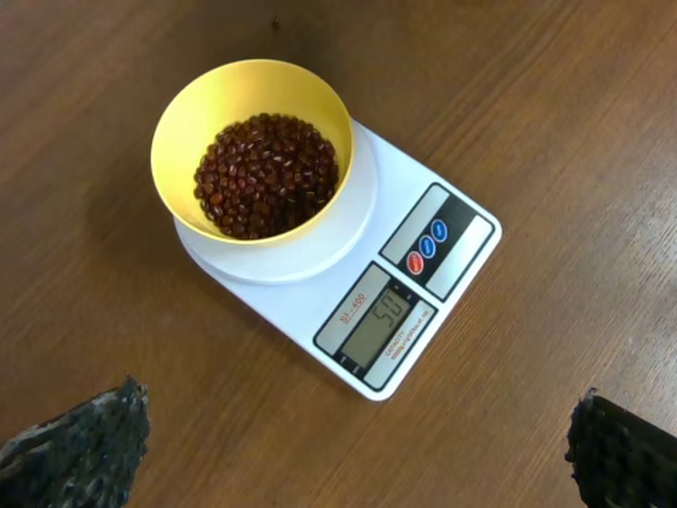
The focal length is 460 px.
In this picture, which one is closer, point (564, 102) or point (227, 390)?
point (227, 390)

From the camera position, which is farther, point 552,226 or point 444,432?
point 552,226

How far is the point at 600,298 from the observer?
0.315 metres

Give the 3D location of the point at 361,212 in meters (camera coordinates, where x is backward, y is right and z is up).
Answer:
(-0.308, 0.016, 0.028)

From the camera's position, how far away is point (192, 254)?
1.053 ft

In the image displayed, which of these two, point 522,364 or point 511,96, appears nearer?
point 522,364

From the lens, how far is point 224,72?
0.953ft

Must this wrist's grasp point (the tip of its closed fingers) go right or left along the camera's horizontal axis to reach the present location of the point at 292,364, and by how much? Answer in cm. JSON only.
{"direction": "left", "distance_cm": 3.6}

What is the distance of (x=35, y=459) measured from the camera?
68mm

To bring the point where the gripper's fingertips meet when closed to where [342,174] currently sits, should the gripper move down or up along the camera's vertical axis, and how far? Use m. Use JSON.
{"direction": "up", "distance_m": 0.084}

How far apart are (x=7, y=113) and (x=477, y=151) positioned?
0.388 meters

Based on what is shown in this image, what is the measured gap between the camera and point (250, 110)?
12.47 inches

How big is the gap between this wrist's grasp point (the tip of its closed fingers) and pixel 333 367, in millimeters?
205

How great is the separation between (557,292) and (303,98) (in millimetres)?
222

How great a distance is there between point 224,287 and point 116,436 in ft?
0.765

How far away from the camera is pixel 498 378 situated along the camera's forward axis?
0.304 m

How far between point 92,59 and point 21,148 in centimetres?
9.6

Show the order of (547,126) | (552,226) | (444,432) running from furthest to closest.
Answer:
1. (547,126)
2. (552,226)
3. (444,432)

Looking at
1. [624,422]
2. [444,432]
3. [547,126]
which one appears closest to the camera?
[624,422]

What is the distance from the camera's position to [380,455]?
297 millimetres

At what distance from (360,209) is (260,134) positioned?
8.5 centimetres

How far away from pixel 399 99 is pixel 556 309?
0.204m

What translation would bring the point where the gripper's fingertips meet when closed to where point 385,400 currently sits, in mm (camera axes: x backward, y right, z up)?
(-211, 27, -64)

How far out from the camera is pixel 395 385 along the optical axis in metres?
0.294

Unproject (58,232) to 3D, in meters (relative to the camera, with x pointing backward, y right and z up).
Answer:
(-0.360, -0.213, 0.017)

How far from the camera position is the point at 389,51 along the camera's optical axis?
38.7 cm

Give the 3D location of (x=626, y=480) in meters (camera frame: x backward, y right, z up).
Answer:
(-0.077, 0.051, -0.040)
